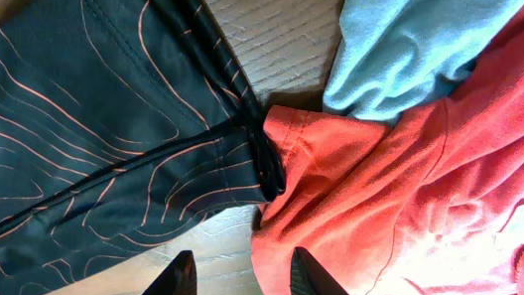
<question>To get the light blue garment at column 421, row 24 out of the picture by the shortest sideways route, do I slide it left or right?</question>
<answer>right</answer>
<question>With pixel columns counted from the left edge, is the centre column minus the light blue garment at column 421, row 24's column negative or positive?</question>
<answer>negative</answer>
